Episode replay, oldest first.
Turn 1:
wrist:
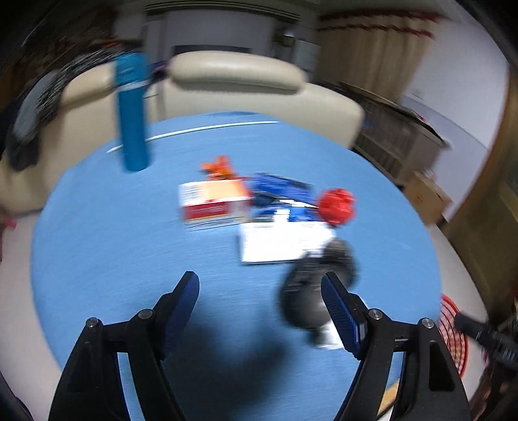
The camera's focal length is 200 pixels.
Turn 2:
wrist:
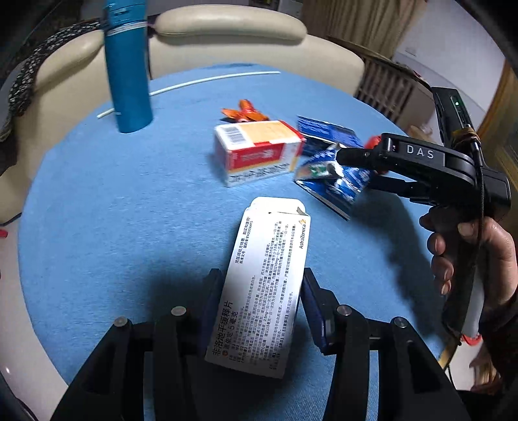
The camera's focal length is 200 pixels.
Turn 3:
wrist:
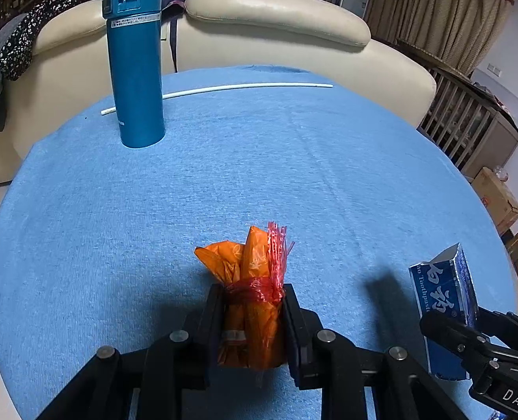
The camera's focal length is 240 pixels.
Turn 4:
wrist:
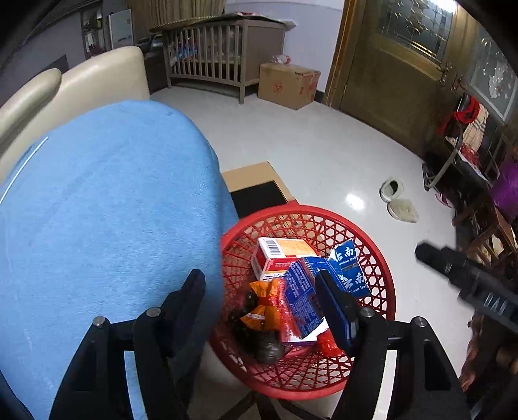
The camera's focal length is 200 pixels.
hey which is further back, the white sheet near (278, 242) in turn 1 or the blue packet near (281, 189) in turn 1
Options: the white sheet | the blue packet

the blue packet

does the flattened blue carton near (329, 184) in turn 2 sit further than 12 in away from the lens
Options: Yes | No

No

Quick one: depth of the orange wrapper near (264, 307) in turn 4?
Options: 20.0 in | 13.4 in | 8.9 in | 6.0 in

8.9 in

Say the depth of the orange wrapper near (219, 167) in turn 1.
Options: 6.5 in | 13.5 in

13.5 in

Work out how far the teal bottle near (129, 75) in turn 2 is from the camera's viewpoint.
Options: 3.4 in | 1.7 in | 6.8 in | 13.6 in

6.8 in

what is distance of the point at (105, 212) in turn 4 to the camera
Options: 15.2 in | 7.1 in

7.1 in

